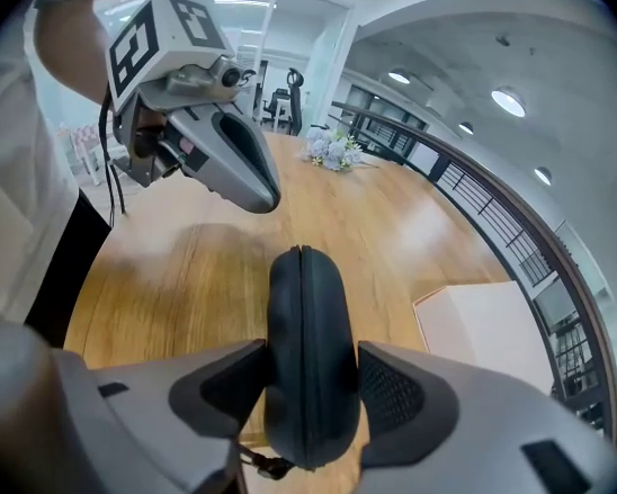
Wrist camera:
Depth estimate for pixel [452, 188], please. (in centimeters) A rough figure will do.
It's about 436 cm away.

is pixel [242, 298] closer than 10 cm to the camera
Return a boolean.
False

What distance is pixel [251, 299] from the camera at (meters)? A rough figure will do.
0.16 m.

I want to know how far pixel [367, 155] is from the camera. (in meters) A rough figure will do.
Roughly 0.67 m.

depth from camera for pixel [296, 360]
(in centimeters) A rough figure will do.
The camera is 9 cm from pixel [296, 360].

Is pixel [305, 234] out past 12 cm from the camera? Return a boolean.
True

